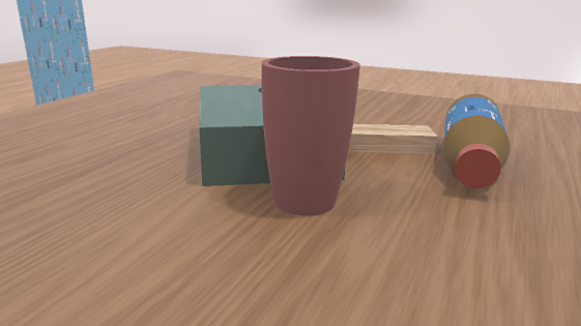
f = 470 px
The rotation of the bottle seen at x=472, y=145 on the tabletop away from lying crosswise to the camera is 72°.
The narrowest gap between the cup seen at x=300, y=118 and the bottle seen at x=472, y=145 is 8.2 cm.
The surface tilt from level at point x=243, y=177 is 90°.
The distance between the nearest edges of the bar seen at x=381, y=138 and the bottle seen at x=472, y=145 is 0.6 cm.
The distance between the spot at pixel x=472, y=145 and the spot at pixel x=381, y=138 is 10.3 cm.
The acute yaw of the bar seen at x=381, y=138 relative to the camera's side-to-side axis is 1°.
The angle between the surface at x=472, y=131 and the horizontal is 27°.
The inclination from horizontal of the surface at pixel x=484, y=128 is 22°.
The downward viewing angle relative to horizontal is 21°.
